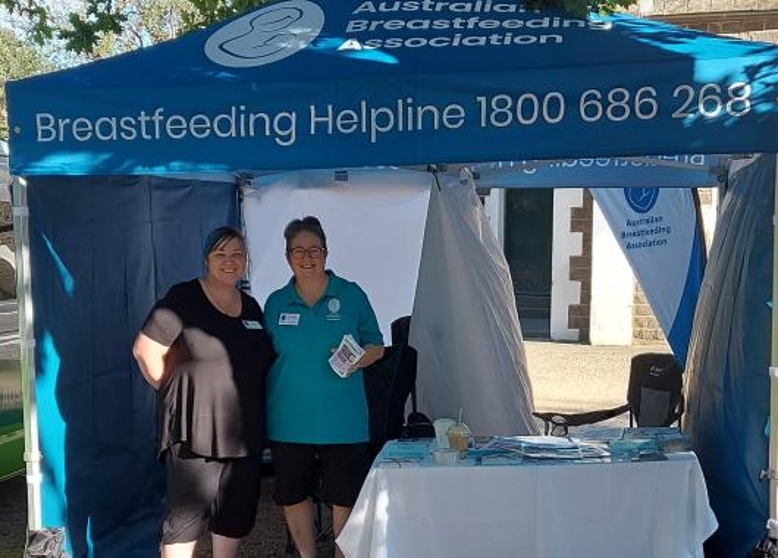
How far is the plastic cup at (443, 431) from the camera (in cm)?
383.6
